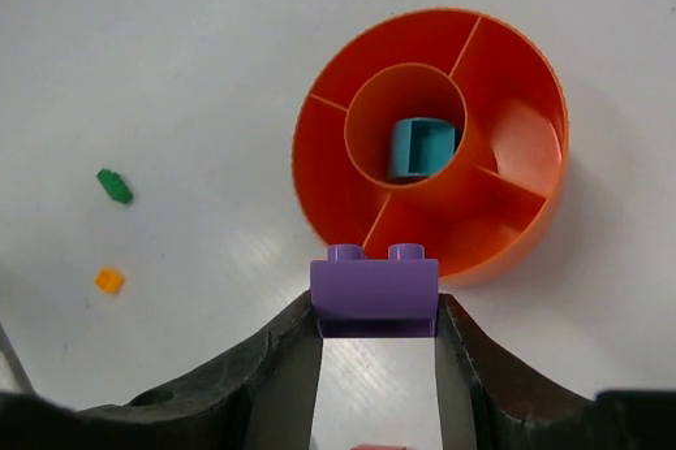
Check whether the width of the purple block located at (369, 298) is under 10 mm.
no

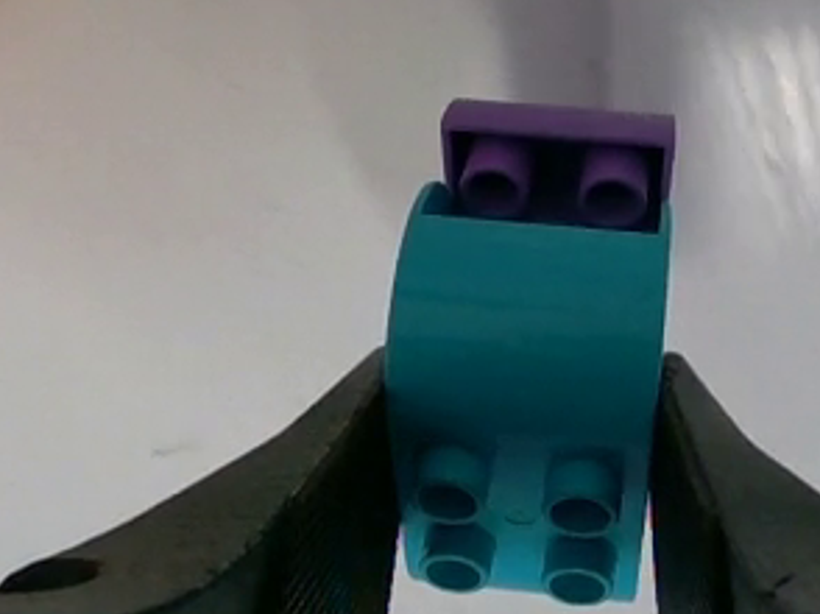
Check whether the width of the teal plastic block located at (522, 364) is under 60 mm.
yes

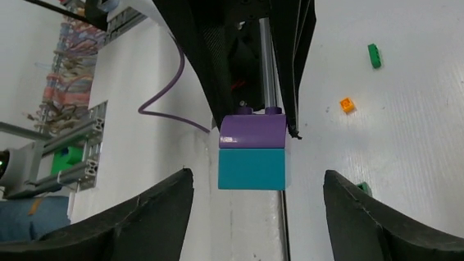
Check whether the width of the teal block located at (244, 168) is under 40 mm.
yes

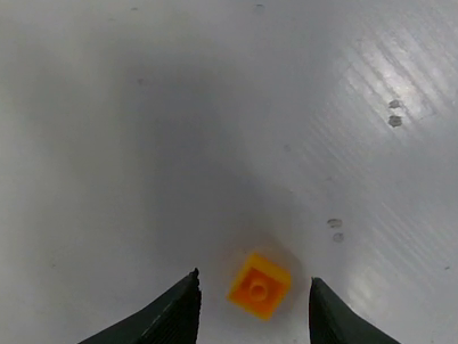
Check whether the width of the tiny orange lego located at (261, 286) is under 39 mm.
yes

